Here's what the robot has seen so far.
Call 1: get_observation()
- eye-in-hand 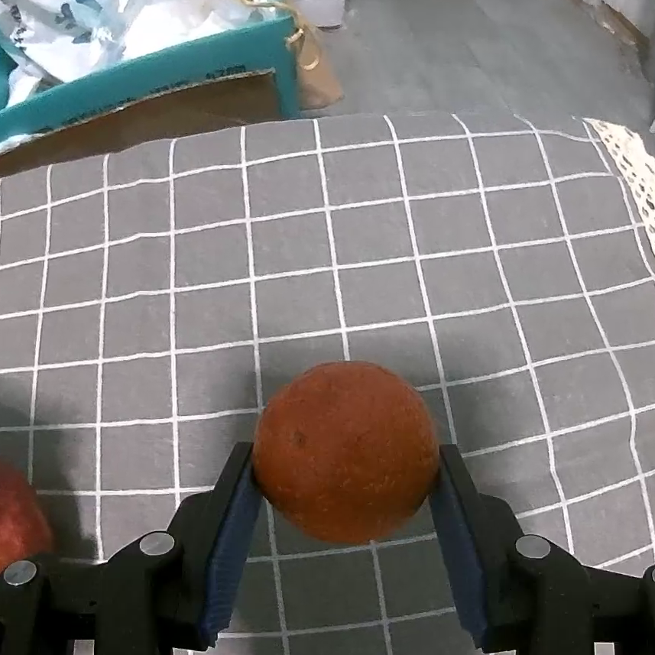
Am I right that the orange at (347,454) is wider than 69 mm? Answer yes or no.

no

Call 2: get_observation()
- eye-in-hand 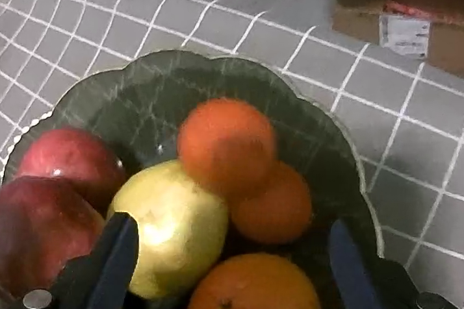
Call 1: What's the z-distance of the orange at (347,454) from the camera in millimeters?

93 mm.

